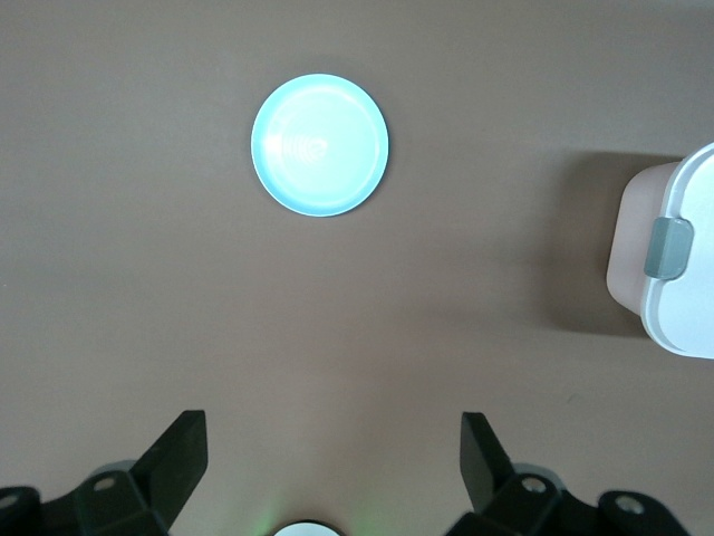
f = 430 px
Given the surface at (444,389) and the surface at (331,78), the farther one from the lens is the surface at (444,389).
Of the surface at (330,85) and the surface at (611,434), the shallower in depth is the surface at (330,85).
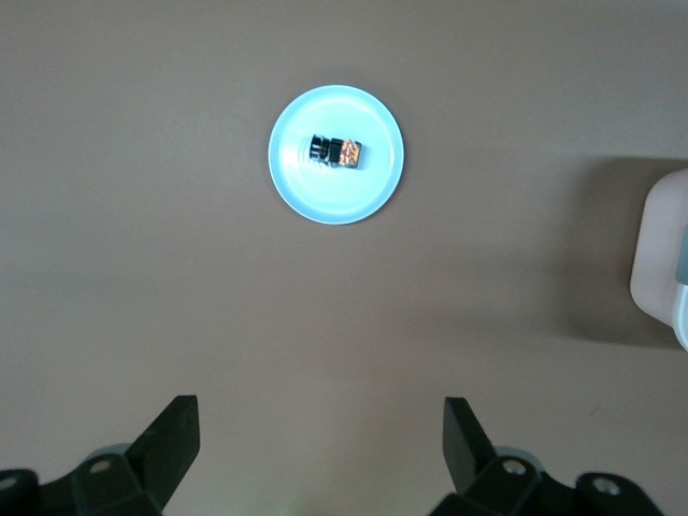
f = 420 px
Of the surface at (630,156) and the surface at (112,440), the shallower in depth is the surface at (630,156).
